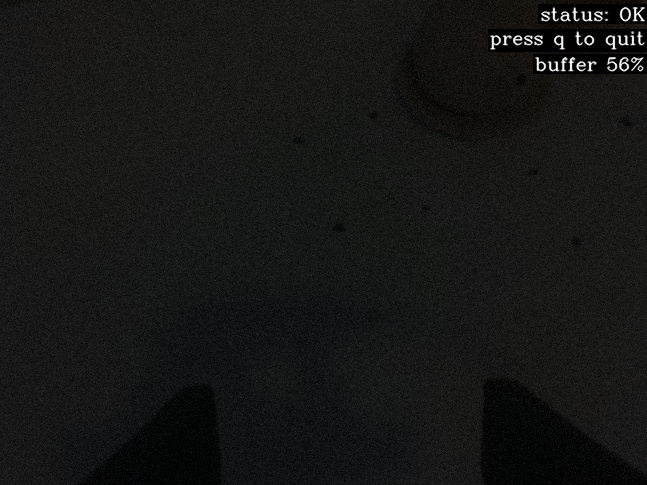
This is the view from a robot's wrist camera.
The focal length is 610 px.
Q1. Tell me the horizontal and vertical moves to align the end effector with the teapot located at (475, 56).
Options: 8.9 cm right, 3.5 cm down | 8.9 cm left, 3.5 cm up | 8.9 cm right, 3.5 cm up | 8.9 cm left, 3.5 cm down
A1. 8.9 cm right, 3.5 cm up

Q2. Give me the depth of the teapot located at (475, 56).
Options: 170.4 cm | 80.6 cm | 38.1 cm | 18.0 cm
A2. 38.1 cm

